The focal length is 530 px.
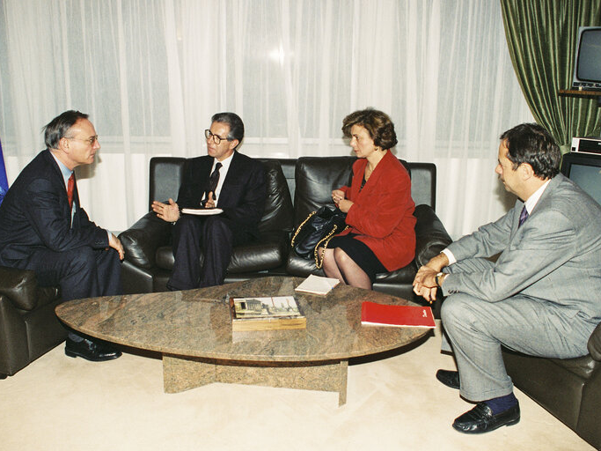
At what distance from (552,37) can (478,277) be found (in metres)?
2.65

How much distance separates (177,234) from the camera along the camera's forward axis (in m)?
3.01

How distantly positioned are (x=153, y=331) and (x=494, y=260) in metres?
2.54

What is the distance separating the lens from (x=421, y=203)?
3.50m

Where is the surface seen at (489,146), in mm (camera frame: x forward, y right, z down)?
(4196, 1496, -623)

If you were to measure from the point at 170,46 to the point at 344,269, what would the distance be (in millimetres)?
2323

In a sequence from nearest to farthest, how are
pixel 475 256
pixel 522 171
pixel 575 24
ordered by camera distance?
pixel 522 171, pixel 475 256, pixel 575 24

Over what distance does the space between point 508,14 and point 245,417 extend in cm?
339

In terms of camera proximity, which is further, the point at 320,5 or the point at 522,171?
the point at 320,5

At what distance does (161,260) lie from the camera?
10.1 ft

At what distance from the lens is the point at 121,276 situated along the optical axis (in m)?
3.02

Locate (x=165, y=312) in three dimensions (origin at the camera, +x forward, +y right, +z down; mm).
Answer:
(2181, -560, 361)

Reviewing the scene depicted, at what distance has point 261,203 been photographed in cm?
338

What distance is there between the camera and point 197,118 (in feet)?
13.6

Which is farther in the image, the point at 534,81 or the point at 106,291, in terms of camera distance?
the point at 534,81

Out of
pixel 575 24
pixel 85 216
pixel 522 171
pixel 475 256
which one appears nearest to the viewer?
pixel 522 171

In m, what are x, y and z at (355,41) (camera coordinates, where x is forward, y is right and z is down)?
(3.99, 0.42, -1.39)

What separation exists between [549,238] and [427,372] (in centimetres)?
97

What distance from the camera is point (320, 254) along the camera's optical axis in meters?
2.99

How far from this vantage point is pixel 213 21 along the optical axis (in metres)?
3.98

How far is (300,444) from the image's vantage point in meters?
1.99

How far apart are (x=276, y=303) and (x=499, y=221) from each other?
111cm

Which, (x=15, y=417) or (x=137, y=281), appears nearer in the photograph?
(x=15, y=417)
